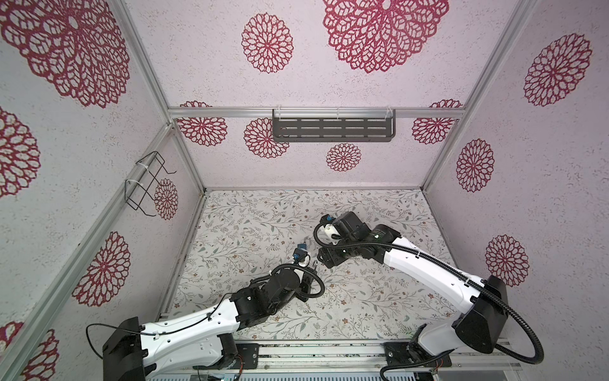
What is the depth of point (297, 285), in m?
0.559
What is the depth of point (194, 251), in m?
1.006
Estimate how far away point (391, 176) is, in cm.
123.4
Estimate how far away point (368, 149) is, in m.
1.115
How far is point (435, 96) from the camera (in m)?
0.922
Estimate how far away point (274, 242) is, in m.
1.034
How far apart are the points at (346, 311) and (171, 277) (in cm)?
72.0
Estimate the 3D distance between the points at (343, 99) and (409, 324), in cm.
86.0
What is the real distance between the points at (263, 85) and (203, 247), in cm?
70.0
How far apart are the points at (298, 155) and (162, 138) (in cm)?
56.4
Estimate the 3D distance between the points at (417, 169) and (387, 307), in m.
0.714
